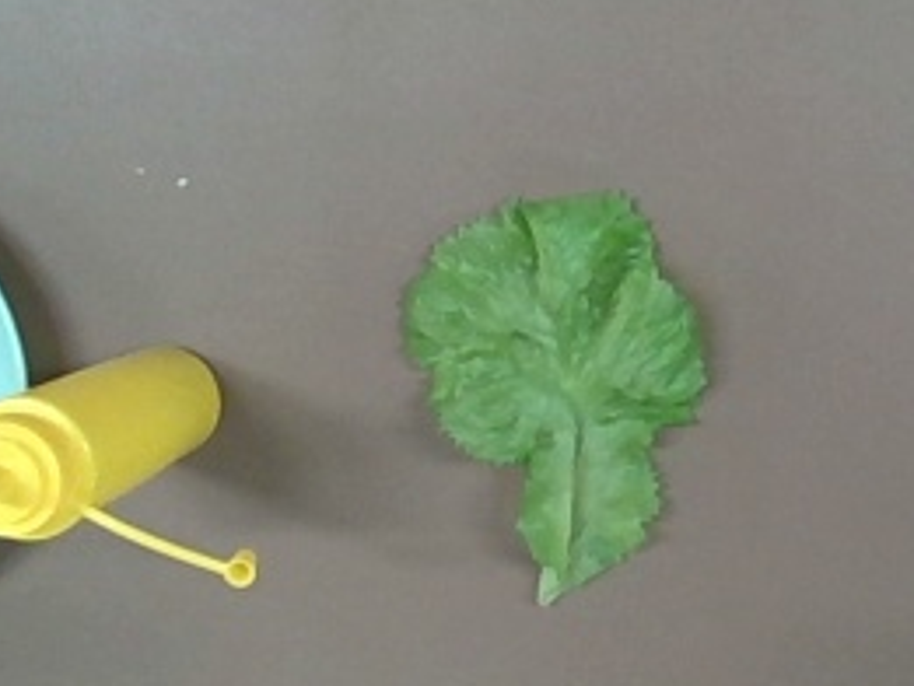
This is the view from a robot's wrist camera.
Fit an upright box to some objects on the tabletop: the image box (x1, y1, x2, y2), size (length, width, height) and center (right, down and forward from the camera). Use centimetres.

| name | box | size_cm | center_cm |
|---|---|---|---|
| green lettuce leaf | [403, 192, 707, 606] | [15.1, 10.8, 1.8] | [4.8, 1.6, 55.3] |

